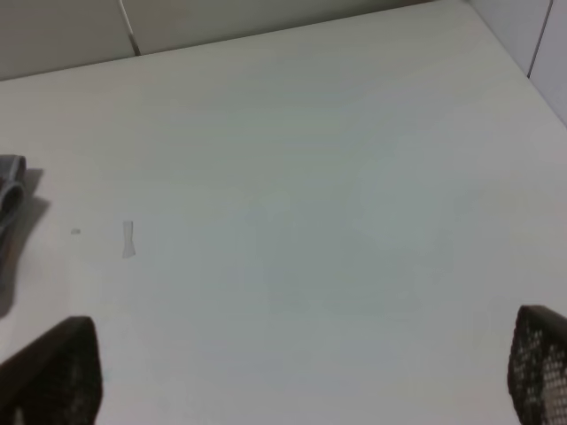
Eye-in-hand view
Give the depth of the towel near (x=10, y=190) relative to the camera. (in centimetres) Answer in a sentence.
The camera's distance to the towel near (x=10, y=190) comes out to 49.0 cm.
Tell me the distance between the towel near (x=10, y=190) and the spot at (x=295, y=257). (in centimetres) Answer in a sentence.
The 3D distance between the towel near (x=10, y=190) and the spot at (x=295, y=257) comes to 26.6 cm.
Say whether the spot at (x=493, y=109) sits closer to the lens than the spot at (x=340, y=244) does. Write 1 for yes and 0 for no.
0
